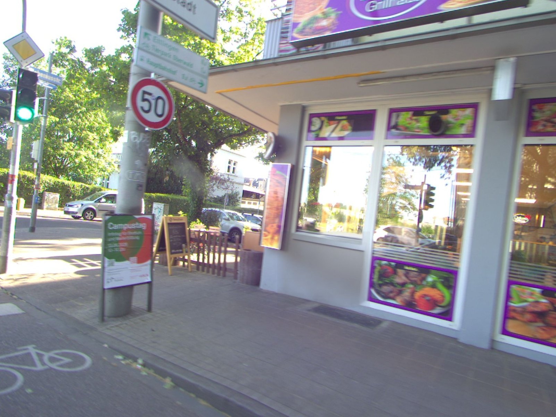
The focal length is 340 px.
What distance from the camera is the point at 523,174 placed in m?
4.33

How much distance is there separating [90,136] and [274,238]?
21885 mm

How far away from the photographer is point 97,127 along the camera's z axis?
1030 inches

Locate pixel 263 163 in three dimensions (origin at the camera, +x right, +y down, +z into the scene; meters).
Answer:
(-1.10, -3.29, 26.30)

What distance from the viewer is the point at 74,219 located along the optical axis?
709 inches

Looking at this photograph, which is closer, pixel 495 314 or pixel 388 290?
pixel 495 314

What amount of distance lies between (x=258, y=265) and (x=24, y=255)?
5.08 meters

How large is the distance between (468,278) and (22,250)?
888cm

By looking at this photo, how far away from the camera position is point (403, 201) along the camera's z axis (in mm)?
8501

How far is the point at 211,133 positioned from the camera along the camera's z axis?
15.2 metres

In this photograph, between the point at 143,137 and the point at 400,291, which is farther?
the point at 400,291

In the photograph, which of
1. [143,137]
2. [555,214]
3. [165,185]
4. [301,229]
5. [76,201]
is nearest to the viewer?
[143,137]

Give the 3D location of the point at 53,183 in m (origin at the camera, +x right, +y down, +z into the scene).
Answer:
(-14.03, -1.49, 21.05)

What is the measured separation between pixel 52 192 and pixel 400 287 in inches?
896

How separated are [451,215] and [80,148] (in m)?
23.9

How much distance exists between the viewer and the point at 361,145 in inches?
213

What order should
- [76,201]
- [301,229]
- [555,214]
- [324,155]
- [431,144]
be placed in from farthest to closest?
[76,201], [555,214], [324,155], [301,229], [431,144]

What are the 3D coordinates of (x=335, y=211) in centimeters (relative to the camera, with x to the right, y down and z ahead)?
(154, 9, 922)

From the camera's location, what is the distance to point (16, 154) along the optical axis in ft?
80.9

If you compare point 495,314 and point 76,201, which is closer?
point 495,314

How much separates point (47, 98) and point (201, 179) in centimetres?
608

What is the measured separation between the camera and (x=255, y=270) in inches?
249

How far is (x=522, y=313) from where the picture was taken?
13.7ft
